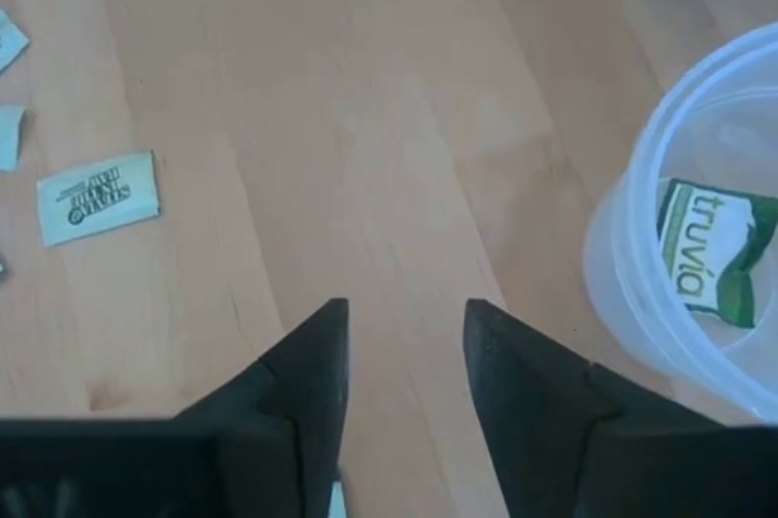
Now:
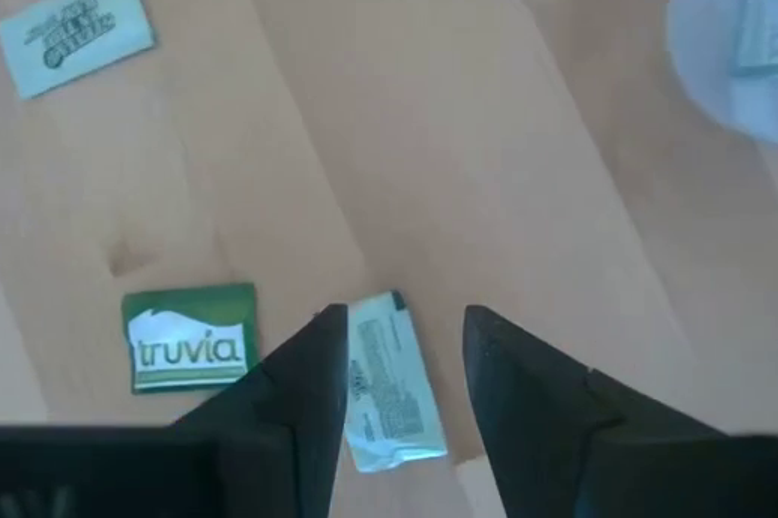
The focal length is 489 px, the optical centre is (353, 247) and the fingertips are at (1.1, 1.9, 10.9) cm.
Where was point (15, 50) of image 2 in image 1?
[47, 205]
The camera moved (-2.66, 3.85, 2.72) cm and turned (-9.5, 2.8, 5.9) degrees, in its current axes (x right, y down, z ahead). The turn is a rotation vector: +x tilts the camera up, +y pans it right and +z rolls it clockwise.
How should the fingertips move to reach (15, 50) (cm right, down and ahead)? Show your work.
Same point in image 1: (47, 205)
Lens distortion: small
Corrected for the turn = (47, 205) rotated by (9.5, -2.8, -5.9) degrees = (-2, 154)
Disparity in y = 154 − 50 = 104 px
Pixels from centre = 154 − 247 = -93 px
Depth = (focal length × move down − pixels from centre × move ahead) ÷ disparity = (489 × 3.85 − (-93) × 2.72) ÷ 104 = (1882.65 − (-252.96)) ÷ 104 = 2135.61 ÷ 104 = 20.5 cm
Right of the camera ≈ -14.3 cm
Down from the camera ≈ -8.4 cm
From the fingertips = (right, down, depth) − fingertips = (-14.3, -8.4, 20.5) − (1.1, 1.9, 10.9) = (-15.4, -10.3, 9.6) cm
Between the fingers? no
